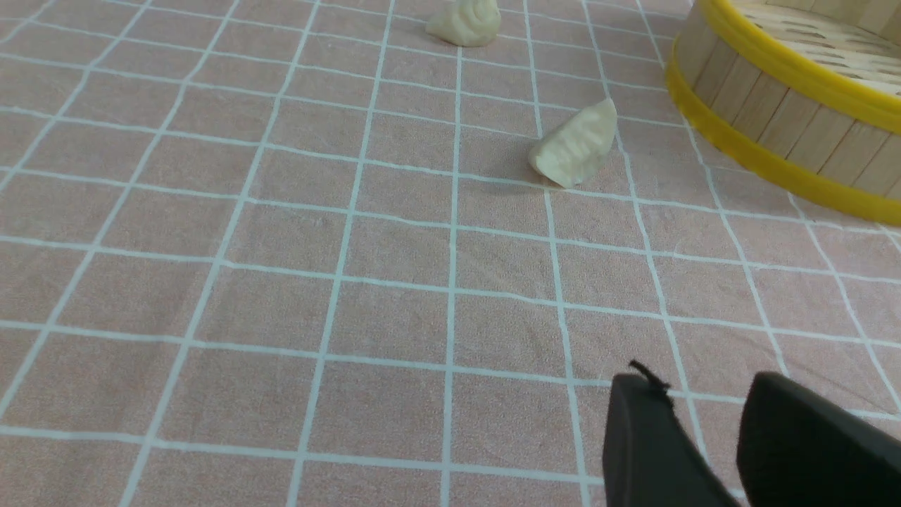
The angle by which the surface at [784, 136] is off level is 90 degrees.
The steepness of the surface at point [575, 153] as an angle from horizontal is 31 degrees.
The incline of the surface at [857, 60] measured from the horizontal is 2 degrees.
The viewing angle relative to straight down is 45 degrees.
